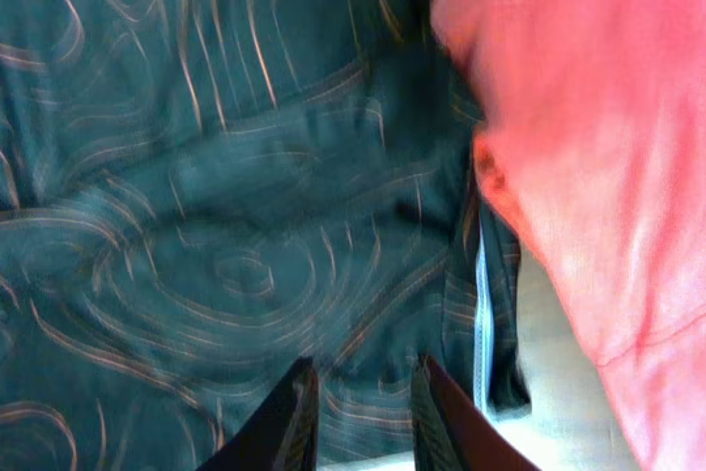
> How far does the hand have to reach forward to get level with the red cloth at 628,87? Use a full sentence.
Depth-wise, along the approach, the red cloth at 628,87 lies in front of the fingers by 10.6 centimetres.
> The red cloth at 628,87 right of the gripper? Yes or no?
Yes.
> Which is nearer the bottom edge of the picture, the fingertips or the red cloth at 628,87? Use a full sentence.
The fingertips are nearer the bottom of the picture than the red cloth at 628,87.
